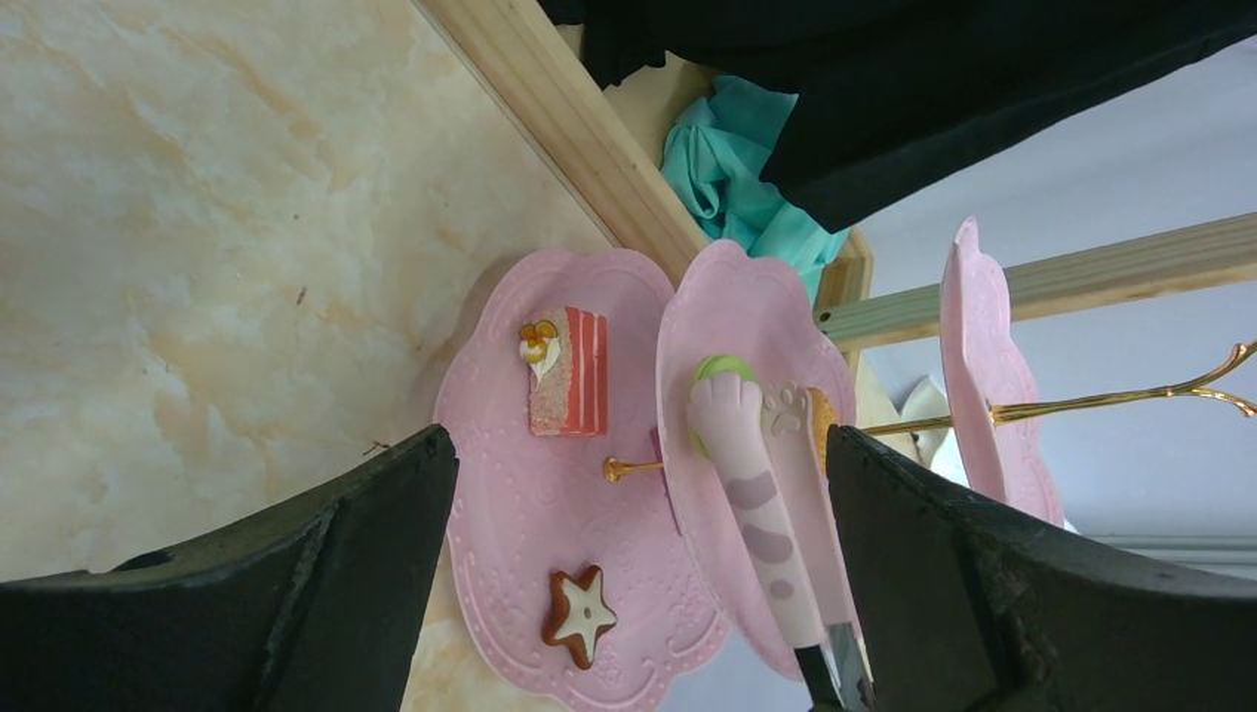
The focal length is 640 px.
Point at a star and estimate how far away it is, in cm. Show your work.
Location: (583, 619)
Edge pixels: (574, 662), (589, 567)
Size in the image = √((589 - 574)² + (662 - 567)²) = 96 px
True size ≈ 4.6 cm
Distance = focal length · true size / size in the image = 640 · 4.6 / 96 = 30.7 cm
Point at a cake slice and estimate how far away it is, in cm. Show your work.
Location: (565, 334)
Edge pixels: (563, 307), (563, 435)
Size in the image = 435 - 307 = 128 px
True size ≈ 6.5 cm
Distance = focal length · true size / size in the image = 640 · 6.5 / 128 = 32.5 cm
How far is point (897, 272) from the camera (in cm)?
74.8
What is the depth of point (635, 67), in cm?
45.0
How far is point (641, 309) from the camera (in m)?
0.410
